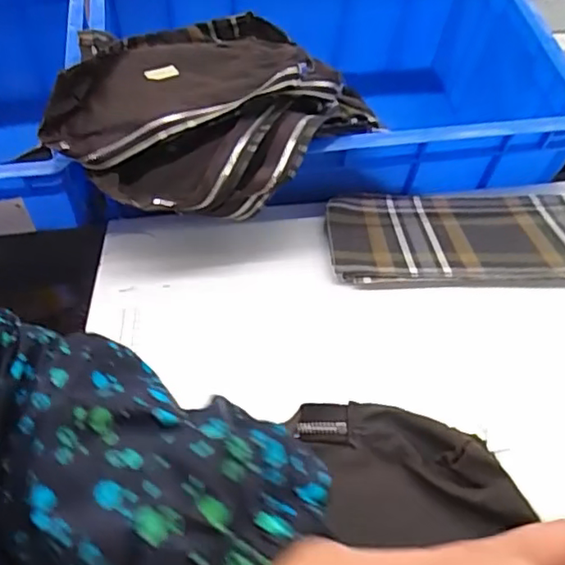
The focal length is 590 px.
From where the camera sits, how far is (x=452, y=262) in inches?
21.00

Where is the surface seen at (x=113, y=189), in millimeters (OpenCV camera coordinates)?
(-147, -81, 501)

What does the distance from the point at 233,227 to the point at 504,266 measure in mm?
251

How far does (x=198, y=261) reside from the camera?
550 mm

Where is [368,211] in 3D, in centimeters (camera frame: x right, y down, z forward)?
(8.5, -7.2, 60.8)

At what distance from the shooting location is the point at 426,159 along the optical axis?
0.641m

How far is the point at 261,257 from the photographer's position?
0.552 m

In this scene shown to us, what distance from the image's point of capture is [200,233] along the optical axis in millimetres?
593

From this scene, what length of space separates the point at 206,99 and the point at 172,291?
0.185 m

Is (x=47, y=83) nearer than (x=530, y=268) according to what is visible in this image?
No

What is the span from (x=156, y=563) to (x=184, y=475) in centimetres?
3.2

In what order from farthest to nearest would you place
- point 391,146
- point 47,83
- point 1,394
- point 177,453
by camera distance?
point 47,83, point 391,146, point 1,394, point 177,453

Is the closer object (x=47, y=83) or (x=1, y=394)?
(x=1, y=394)

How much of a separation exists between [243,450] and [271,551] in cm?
3.8

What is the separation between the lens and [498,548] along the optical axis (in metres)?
0.215

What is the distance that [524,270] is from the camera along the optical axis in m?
0.515

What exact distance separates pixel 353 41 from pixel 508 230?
17.98 inches

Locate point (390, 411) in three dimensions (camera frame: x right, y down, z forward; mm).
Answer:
(64, 78, 367)

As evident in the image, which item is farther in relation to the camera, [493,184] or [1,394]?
[493,184]

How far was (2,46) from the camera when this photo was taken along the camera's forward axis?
2.431 ft

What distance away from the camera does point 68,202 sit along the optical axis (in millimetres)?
589

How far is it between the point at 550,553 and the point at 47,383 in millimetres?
220

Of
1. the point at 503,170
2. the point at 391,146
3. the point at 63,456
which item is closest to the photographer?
the point at 63,456
